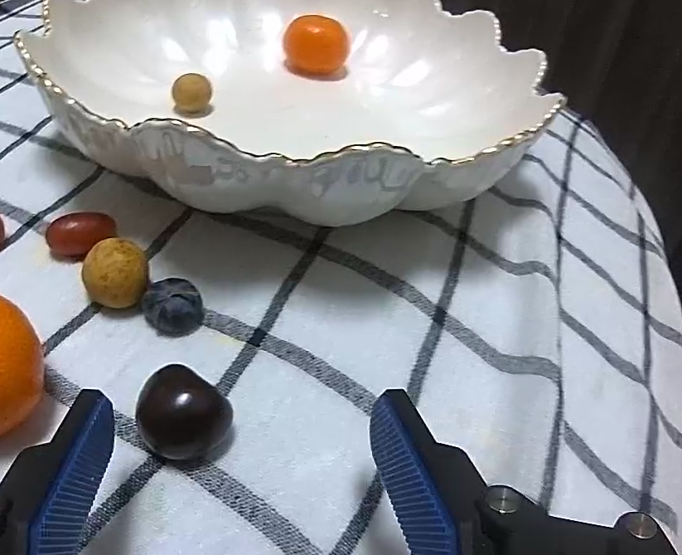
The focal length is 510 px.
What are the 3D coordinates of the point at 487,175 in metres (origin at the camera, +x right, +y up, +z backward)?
(0.058, 0.039, -0.191)

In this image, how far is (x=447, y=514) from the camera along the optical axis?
72 millimetres

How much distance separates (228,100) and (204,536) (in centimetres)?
23.9

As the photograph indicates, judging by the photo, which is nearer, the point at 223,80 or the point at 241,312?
the point at 241,312

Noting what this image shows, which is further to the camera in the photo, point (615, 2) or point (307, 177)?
point (615, 2)

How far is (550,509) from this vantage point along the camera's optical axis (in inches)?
5.21

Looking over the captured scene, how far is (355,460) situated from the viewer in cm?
15.4

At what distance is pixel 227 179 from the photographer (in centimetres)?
16.5

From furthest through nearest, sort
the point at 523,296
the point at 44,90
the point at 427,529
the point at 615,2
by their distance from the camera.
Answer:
the point at 615,2 → the point at 523,296 → the point at 44,90 → the point at 427,529

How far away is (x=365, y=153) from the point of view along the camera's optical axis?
152 millimetres

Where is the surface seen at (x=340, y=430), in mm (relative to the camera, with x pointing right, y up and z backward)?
(1, -49, -160)

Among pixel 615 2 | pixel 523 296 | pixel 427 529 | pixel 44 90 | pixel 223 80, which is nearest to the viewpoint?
pixel 427 529

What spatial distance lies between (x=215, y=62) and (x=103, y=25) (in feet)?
0.27

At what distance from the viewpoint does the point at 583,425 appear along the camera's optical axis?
169mm

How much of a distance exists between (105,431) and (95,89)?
0.21 metres

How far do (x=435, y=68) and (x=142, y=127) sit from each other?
0.751 ft

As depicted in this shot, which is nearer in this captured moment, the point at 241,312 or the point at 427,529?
the point at 427,529

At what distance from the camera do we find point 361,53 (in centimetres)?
34.0

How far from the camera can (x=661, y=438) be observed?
0.540ft

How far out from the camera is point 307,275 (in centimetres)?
20.7

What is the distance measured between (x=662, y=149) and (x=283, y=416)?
736 millimetres

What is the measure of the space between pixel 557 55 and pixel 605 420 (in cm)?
60.9

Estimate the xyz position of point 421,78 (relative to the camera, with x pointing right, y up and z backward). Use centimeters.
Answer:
(5.7, 13.0, -31.9)
